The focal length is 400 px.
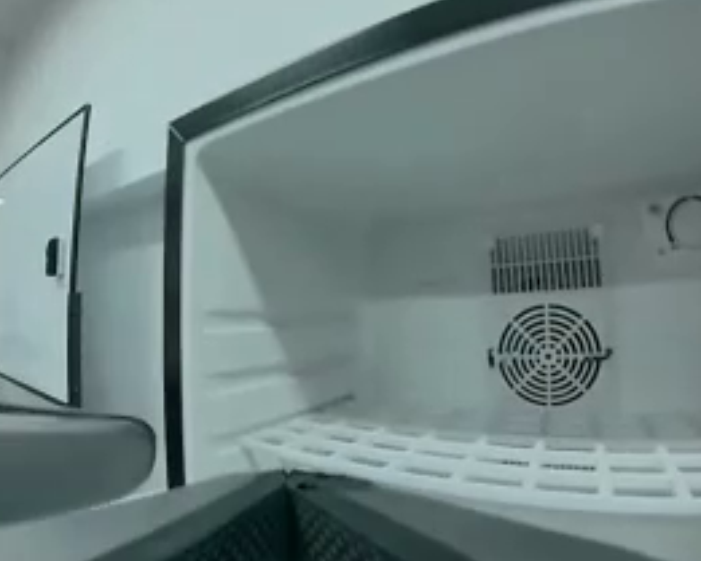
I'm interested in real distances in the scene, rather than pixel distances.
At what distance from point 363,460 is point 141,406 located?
3.930ft

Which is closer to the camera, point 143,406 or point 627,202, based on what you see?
point 627,202

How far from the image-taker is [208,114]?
23.5 cm

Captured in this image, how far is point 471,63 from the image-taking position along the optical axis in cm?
16.7

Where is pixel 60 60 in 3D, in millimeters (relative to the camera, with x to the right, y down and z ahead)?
(-1385, -1091, 1515)

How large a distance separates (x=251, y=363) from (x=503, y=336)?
0.211 meters

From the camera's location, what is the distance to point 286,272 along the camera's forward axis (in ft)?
1.020

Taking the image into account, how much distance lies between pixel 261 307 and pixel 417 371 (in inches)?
6.74

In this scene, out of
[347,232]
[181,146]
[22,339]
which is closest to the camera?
[181,146]

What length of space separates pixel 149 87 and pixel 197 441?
1.225 meters

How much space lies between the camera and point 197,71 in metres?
0.967

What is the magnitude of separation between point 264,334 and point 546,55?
23.8cm

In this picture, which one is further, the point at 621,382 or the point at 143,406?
the point at 143,406

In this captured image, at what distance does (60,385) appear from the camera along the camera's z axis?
94.2 centimetres

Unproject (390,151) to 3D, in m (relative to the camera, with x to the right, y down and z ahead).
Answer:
(0.027, -0.081, 0.251)

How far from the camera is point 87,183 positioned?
3.997 feet

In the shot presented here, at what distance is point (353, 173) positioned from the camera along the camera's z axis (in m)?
0.281

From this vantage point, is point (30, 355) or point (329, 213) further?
point (30, 355)

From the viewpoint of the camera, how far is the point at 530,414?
329 millimetres

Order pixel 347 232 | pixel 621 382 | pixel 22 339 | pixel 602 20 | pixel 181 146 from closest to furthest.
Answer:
1. pixel 602 20
2. pixel 181 146
3. pixel 621 382
4. pixel 347 232
5. pixel 22 339

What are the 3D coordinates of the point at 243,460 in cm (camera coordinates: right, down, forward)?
(-7.0, 12.3, 25.7)

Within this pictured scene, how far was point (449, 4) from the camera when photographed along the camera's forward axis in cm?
16.0

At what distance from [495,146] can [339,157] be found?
0.098 meters
